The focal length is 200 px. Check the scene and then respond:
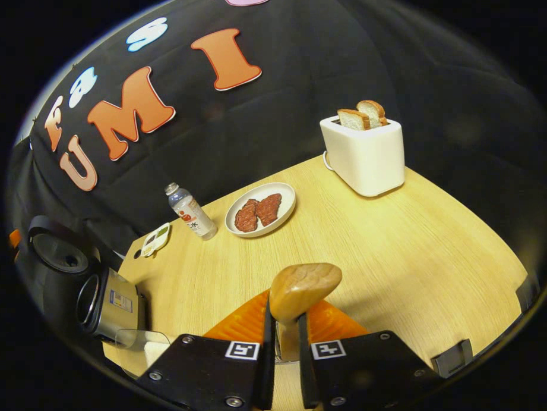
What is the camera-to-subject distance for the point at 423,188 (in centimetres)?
30.7

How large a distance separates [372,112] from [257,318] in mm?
401

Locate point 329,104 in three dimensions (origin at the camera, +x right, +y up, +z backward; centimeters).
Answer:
(19.3, 40.0, -56.2)

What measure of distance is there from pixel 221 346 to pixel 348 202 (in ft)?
1.256

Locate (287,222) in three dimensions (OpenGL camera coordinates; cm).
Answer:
(3.0, -4.2, -42.4)

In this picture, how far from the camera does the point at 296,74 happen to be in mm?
489

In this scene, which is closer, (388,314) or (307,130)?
(388,314)

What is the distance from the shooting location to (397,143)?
27.8 cm

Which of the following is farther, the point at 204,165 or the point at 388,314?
the point at 204,165

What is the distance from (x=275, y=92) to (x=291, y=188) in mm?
378

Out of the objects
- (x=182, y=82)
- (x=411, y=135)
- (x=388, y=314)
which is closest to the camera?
(x=388, y=314)

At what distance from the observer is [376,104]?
276 millimetres

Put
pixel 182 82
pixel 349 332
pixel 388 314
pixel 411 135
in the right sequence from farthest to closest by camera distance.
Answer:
pixel 411 135 > pixel 182 82 > pixel 388 314 > pixel 349 332

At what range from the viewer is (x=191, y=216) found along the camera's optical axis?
0.454 metres

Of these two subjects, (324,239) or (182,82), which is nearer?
(324,239)

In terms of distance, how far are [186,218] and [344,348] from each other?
1.549 feet

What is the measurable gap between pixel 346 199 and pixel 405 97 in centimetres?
53.7

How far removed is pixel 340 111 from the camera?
35.2 centimetres

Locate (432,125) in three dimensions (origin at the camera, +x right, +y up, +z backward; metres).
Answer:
(0.537, 0.316, -0.422)

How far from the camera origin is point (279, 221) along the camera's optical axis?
1.326 feet

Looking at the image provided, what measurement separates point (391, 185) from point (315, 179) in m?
0.228

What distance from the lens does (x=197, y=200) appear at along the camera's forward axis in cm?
73.8

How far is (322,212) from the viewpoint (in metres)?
0.400
